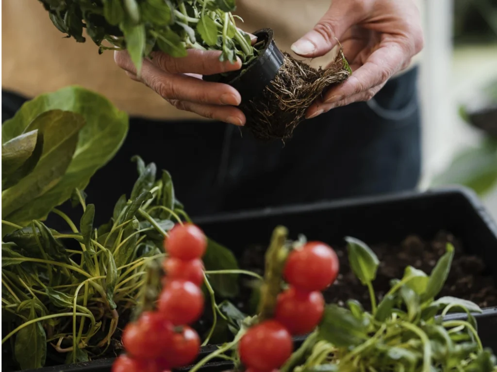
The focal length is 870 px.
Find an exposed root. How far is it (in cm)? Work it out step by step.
Position in the image: (290, 97)
Endpoints: (249, 129), (343, 55)
Size in the image = √((343 - 249)² + (129 - 55)²) = 120 px
Physical size ≈ 8.4 cm
Distance from the camera = focal length × physical size / size in the image = 870 × 8.4 / 120 = 60.9 cm
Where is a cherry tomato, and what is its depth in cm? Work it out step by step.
Position in the image: (311, 267)
Endpoints: (284, 277), (337, 257)
Size in the image = √((337 - 284)² + (277 - 257)²) = 57 px
Physical size ≈ 2.8 cm
Distance from the camera = focal length × physical size / size in the image = 870 × 2.8 / 57 = 42.7 cm
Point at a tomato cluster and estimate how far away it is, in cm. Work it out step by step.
Position in the image: (291, 307)
Endpoints: (251, 371), (328, 247)
Size in the image = √((328 - 251)² + (371 - 247)²) = 146 px
Physical size ≈ 7.4 cm
Distance from the camera = focal length × physical size / size in the image = 870 × 7.4 / 146 = 44.1 cm
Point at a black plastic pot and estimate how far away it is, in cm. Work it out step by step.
Position in the image: (255, 69)
Endpoints: (236, 88), (275, 45)
Size in the image = √((275 - 236)² + (88 - 45)²) = 58 px
Physical size ≈ 4.0 cm
Distance from the camera = focal length × physical size / size in the image = 870 × 4.0 / 58 = 60.0 cm
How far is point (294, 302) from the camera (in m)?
0.44
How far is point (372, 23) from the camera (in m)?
0.68
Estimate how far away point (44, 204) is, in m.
0.63
